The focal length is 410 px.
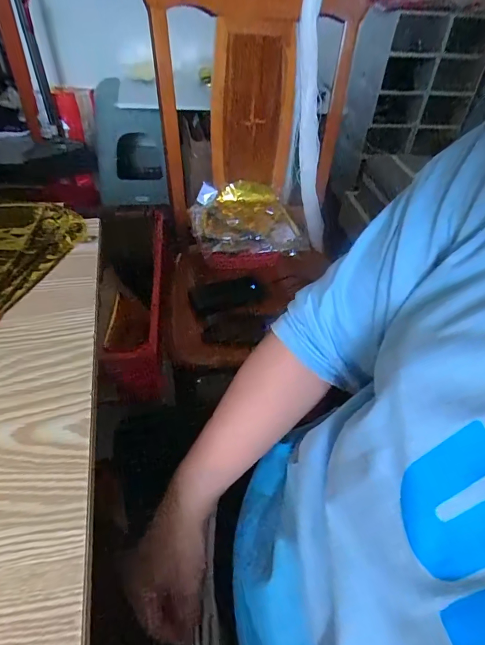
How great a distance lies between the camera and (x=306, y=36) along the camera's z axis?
3.179 ft

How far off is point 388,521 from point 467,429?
68mm

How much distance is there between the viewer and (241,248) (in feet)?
2.933

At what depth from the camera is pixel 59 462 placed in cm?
26.6

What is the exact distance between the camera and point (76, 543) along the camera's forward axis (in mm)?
233

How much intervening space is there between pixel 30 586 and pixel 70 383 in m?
0.134

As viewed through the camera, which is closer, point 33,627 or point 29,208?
point 33,627

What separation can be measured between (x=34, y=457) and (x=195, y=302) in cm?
63.0

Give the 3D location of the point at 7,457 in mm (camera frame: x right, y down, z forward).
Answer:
(-154, 88, 267)

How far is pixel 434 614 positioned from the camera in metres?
0.180

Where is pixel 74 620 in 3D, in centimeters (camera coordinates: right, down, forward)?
(-8.6, 15.2, 20.8)

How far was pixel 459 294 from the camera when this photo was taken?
0.721 feet

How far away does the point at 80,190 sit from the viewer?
2.457 metres

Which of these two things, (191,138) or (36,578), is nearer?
(36,578)

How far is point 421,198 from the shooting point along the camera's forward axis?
0.267m

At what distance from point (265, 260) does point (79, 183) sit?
193.6cm

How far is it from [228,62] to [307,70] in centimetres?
20.2

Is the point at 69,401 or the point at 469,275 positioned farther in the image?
the point at 69,401

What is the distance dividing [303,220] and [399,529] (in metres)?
0.995

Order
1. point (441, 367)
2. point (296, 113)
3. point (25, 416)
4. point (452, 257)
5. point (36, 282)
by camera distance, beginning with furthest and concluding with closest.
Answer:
point (296, 113), point (36, 282), point (25, 416), point (452, 257), point (441, 367)

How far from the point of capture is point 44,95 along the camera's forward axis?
1607 millimetres

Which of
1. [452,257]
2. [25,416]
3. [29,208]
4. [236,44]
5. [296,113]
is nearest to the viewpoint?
[452,257]

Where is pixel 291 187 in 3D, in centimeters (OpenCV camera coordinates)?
(13.2, -36.4, 109.7)
